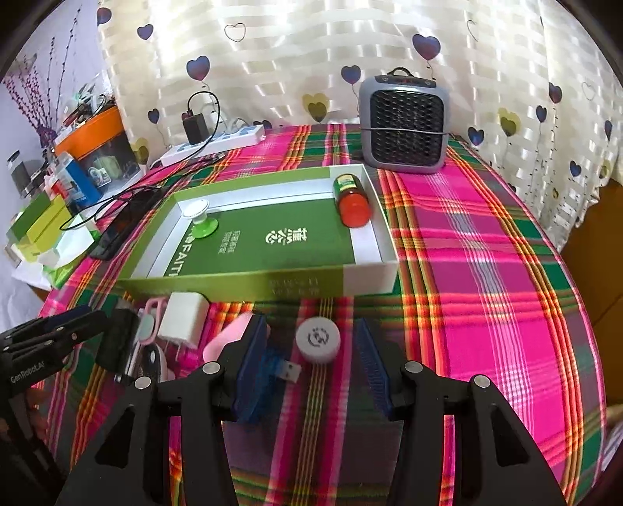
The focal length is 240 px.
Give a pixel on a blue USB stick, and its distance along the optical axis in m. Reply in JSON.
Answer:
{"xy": [272, 368], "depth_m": 0.134}

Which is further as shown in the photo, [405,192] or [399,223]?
[405,192]

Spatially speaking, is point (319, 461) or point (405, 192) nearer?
point (319, 461)

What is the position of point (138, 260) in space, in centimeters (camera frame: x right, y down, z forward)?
(-17.7, 0.0, 20.2)

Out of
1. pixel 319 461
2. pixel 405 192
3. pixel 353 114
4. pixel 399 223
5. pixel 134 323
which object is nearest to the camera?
pixel 319 461

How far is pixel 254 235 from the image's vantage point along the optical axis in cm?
23.5

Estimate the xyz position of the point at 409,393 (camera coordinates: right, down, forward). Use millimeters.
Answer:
(33, 44, 66)

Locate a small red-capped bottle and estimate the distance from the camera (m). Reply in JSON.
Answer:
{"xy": [352, 195], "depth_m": 0.211}

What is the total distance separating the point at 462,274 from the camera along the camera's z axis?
17.4 cm

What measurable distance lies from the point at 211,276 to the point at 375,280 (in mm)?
114

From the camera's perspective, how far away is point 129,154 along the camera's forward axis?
0.447 meters

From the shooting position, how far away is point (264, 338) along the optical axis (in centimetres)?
10.7

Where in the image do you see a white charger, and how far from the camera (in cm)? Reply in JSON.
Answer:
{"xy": [183, 318], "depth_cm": 15.7}

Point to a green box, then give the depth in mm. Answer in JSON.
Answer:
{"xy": [252, 282], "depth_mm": 162}

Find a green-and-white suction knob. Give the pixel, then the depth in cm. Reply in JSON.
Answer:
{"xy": [200, 220], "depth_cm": 23.5}

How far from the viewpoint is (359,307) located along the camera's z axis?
169 millimetres

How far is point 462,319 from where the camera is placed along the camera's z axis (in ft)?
0.483

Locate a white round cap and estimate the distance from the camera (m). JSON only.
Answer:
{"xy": [318, 339], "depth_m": 0.138}

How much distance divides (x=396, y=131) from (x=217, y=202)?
0.787ft

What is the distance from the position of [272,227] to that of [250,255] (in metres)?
0.041

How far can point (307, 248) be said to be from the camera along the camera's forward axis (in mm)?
214

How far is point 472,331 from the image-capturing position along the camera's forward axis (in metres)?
0.140

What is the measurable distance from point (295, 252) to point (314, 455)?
0.161 metres
